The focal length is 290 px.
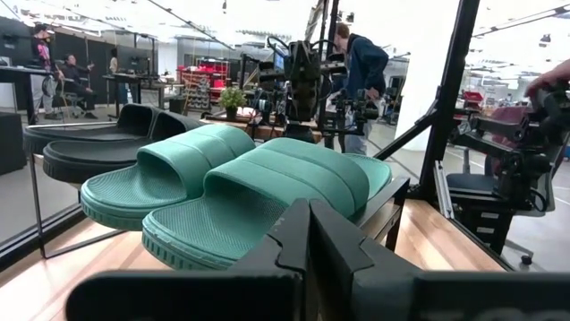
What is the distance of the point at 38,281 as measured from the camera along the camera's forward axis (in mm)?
338

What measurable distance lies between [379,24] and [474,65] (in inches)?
78.32

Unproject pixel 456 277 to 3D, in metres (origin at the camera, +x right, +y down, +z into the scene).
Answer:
(0.021, 0.014, 0.034)

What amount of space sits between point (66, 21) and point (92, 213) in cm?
539.4

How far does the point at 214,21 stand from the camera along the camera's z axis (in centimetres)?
467.6

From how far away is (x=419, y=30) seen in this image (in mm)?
4005

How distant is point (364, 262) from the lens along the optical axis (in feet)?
0.198

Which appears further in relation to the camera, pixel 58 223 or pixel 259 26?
pixel 259 26

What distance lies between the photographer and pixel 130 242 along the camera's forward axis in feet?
1.415

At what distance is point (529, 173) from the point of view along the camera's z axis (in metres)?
0.735

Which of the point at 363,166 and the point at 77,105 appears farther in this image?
the point at 77,105

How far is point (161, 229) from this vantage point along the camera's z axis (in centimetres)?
16.3

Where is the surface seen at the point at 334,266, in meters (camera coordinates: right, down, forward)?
(0.012, 0.026, 0.071)

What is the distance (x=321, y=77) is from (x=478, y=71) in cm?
545.7

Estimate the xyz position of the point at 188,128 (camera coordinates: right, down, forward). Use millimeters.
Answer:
(-112, -37, 338)

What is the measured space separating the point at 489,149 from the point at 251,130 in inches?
51.64

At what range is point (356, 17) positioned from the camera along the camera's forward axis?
4254 millimetres

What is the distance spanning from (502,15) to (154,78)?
5695 mm

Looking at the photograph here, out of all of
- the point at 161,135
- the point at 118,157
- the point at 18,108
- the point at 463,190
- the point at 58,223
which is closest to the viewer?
the point at 118,157

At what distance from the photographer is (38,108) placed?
377.3 centimetres

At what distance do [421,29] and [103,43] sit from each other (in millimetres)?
4734

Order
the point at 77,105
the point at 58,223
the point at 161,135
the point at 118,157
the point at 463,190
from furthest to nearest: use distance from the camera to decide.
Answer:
the point at 77,105 → the point at 463,190 → the point at 58,223 → the point at 161,135 → the point at 118,157

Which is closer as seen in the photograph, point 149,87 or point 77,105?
point 77,105
